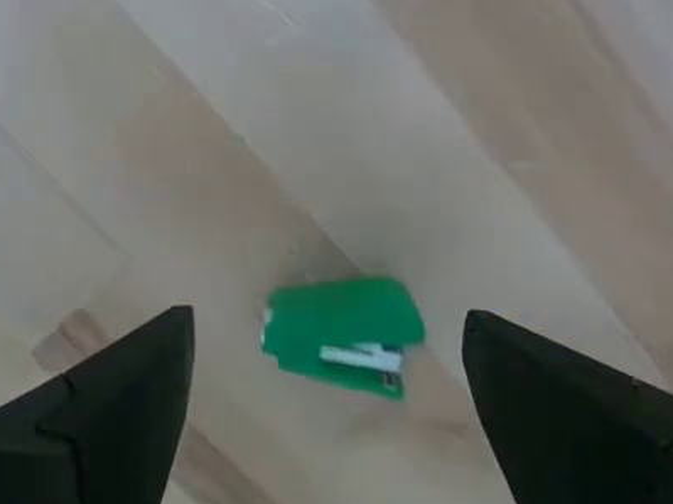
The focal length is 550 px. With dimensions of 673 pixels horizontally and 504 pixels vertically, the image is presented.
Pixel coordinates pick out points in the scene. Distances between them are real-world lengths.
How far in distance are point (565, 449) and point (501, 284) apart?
0.245 ft

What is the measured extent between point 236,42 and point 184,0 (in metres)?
0.015

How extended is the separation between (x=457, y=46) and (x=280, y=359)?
8.6 centimetres

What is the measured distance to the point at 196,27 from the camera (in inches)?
4.89

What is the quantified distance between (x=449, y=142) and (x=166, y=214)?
0.241 feet

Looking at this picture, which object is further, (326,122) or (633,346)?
(633,346)

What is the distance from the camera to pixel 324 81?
0.130 metres

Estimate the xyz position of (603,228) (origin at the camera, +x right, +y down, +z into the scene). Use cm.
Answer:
(6.7, -0.6, 14.5)

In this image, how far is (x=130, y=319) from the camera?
0.480 ft

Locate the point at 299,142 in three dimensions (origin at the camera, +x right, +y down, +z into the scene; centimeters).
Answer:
(-0.9, -2.7, 13.4)

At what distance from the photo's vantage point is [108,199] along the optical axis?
136 millimetres

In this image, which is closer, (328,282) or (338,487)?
(328,282)

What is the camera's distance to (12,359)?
0.148 m

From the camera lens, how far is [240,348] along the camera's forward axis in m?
0.151

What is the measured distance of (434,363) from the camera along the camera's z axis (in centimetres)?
15.5

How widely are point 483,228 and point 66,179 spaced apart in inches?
4.22

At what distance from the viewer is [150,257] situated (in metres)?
0.141

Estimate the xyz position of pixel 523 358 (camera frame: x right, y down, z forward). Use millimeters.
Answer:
(28, 16, 85)

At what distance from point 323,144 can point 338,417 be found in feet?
0.256

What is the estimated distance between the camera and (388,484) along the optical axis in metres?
0.167

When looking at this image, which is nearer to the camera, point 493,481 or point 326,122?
point 326,122
